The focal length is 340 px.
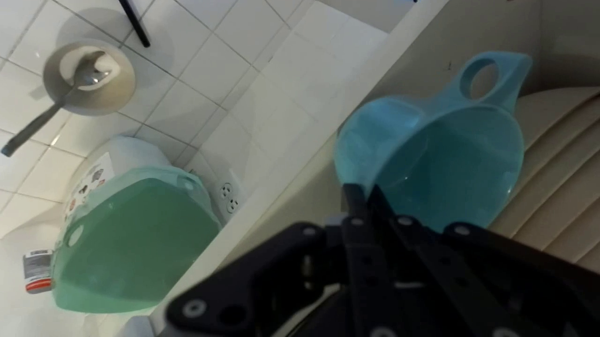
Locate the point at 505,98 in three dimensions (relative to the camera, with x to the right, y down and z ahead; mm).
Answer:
(99, -34, 166)

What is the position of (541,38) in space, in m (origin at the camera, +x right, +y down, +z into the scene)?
(0.196, -0.107, 0.281)

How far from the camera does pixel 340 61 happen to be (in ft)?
2.10

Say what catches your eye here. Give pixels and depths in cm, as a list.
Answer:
- cupboard [421,51]: 21.6 cm
- bowl [121,91]: 57.9 cm
- blue cup [440,159]: 21.9 cm

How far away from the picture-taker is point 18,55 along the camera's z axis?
1.685 feet

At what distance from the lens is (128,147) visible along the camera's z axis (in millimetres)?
649

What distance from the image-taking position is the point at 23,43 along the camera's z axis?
0.51 m

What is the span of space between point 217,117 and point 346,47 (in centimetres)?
32.3

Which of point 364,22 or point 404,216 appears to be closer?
point 404,216

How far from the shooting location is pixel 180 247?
60.0 centimetres

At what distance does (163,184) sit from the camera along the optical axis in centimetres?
54.3

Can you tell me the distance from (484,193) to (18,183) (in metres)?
0.75

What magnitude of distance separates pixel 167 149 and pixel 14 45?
0.31 meters

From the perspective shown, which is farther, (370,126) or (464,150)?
(464,150)

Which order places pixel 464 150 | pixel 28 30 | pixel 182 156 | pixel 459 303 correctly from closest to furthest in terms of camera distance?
pixel 459 303
pixel 464 150
pixel 28 30
pixel 182 156

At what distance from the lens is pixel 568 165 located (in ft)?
0.70

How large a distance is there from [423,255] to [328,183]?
0.14 m

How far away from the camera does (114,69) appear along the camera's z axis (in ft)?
1.88
